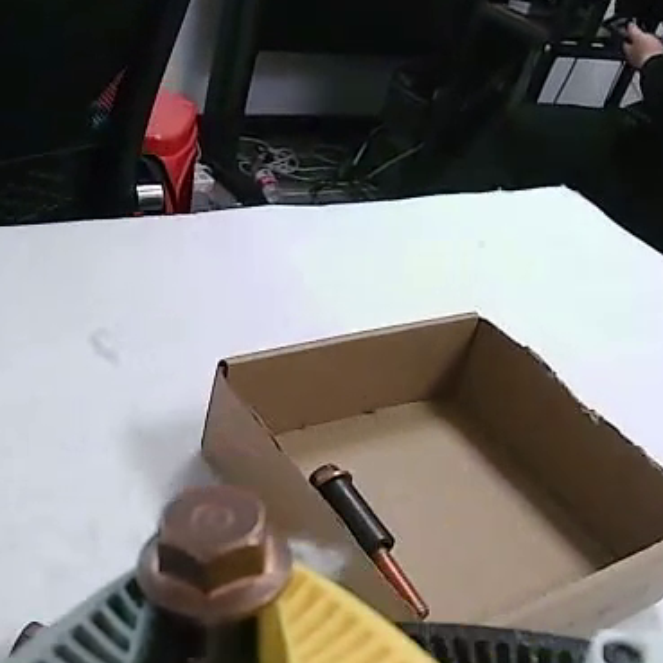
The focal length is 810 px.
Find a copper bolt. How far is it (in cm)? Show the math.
Pixel: (216, 561)
Edges: (187, 617), (253, 495)
Apparent size = √((253 − 187)² + (617 − 495)²) = 139 px
Real size ≈ 1.9 cm
Distance from the camera = focal length × real size / apparent size = 810 × 1.9 / 139 = 11.1 cm
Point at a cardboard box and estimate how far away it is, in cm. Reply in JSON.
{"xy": [532, 520], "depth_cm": 39.1}
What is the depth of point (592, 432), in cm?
37.7
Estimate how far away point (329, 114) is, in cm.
230.5
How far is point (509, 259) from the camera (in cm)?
60.7
